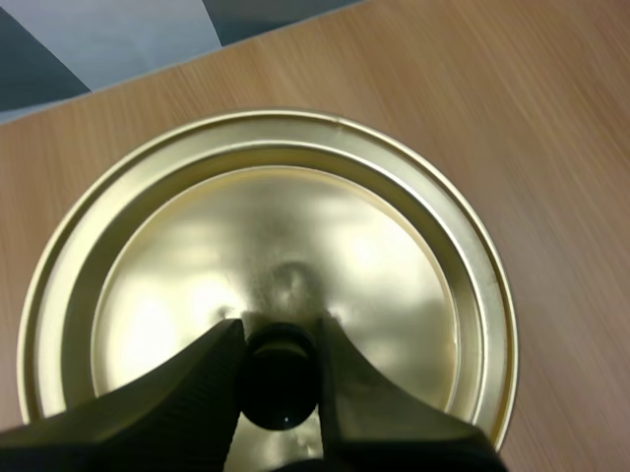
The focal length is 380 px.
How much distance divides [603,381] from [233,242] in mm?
275

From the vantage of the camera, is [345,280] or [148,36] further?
[148,36]

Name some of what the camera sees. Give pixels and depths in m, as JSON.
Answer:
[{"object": "lid", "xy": [394, 246], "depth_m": 0.151}]

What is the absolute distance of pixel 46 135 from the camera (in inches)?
13.19

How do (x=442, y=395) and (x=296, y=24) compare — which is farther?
(x=296, y=24)

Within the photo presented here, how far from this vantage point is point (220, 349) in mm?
101

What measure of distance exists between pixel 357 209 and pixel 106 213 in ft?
0.31

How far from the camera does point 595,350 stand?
10.57 inches

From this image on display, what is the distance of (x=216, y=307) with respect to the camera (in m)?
0.14

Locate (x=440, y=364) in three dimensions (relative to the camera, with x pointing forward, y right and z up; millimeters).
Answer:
(146, 45, -50)

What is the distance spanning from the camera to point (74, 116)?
0.34 meters

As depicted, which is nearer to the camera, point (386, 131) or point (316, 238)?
point (316, 238)

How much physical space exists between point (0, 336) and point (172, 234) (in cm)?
24.9

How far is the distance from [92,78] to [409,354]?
16.30 inches

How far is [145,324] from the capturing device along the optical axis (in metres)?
0.14

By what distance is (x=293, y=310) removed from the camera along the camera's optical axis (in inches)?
5.74

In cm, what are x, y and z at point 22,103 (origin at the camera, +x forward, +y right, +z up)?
(40.5, -32.0, 14.1)

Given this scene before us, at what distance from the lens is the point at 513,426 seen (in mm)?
257
